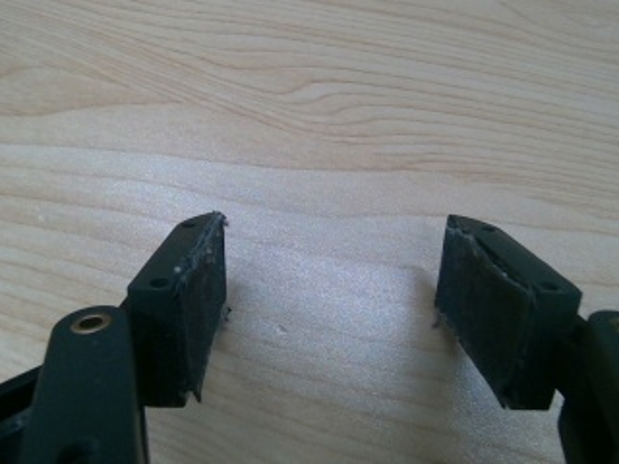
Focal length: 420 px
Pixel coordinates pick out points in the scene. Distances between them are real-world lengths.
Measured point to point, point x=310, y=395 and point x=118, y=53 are 5.3 inches apart.
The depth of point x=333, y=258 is 4.4 inches.
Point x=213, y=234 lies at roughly 3.4 inches from the camera.
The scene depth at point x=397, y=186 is 4.9 inches.
